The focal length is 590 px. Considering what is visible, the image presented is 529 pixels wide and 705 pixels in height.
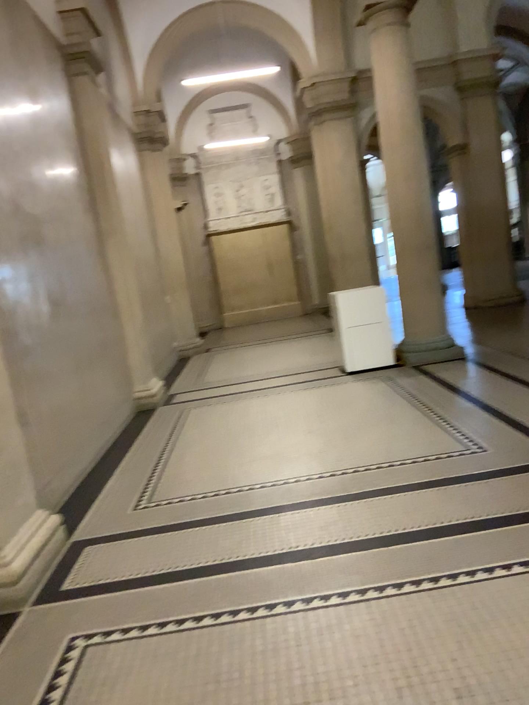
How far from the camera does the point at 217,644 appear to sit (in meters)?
2.36

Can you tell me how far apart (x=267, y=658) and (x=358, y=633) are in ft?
1.19

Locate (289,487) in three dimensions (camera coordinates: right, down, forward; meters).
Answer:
(0.16, 0.91, 3.88)

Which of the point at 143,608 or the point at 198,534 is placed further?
the point at 198,534

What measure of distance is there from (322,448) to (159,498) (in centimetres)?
131

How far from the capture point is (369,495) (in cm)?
355

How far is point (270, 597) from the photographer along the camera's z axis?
8.58 feet

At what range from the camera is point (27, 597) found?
2.97 m

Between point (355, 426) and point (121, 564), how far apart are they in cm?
240

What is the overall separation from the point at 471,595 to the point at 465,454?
1.69m

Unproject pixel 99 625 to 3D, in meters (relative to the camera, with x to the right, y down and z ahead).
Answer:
(-0.75, 1.23, 2.64)

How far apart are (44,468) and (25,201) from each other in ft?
6.69

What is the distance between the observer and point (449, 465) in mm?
3840

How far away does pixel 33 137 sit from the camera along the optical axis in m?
4.79

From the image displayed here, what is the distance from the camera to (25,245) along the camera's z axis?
4.45 m

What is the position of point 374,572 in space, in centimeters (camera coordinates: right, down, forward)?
(50, 101, 268)

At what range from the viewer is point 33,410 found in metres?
4.16

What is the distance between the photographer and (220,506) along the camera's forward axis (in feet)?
12.3

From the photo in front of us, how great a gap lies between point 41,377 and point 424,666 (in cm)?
333
